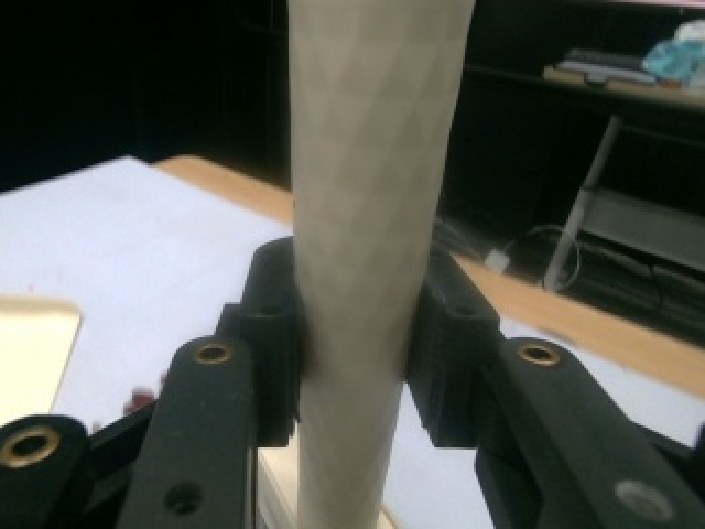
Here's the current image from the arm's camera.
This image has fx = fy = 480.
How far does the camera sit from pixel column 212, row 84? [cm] Approx. 146.7 cm.
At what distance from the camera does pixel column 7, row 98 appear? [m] Approx. 1.033 m.
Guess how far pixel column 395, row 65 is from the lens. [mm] Approx. 61 mm.
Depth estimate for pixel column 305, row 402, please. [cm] Approx. 9.6 cm.
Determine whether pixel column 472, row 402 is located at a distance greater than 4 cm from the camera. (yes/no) Yes.
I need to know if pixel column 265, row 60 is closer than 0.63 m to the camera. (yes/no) No.
